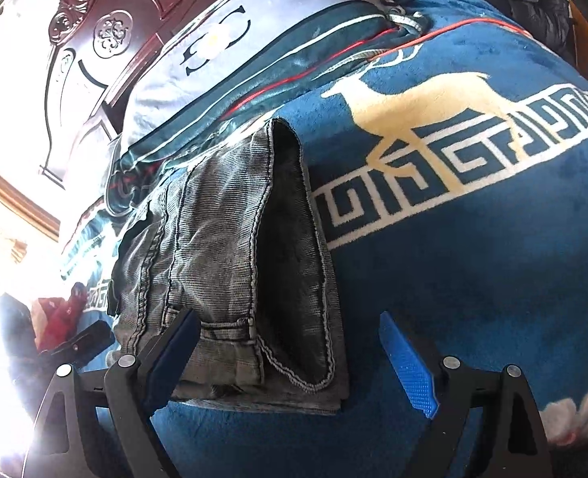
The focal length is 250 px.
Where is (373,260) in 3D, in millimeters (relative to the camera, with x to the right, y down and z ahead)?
(48, 13, 144)

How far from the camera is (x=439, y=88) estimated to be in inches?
6.58

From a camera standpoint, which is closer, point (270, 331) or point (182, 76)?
point (270, 331)

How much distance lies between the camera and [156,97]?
1.358 feet

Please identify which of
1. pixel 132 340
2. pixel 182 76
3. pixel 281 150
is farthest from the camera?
pixel 182 76

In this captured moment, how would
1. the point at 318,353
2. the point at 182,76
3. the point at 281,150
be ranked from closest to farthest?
the point at 318,353 → the point at 281,150 → the point at 182,76

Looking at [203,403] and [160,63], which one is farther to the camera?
[160,63]

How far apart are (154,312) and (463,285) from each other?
18.2cm

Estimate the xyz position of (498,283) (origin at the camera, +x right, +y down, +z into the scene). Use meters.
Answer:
(0.106, 0.022, 0.095)

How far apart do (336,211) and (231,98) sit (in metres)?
0.305

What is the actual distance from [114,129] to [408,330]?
1003 mm

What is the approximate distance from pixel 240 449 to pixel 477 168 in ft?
0.790

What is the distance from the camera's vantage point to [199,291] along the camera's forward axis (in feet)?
0.415

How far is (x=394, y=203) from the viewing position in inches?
6.10

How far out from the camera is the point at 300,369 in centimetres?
11.0

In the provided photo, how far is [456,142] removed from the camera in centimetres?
14.4

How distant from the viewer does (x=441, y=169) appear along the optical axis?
0.473 ft

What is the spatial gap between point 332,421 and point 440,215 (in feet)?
0.436

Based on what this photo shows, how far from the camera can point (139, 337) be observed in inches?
5.18

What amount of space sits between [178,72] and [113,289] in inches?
17.89

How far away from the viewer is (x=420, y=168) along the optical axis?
0.509 feet

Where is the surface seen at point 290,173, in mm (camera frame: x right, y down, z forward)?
(-2, -45, 168)
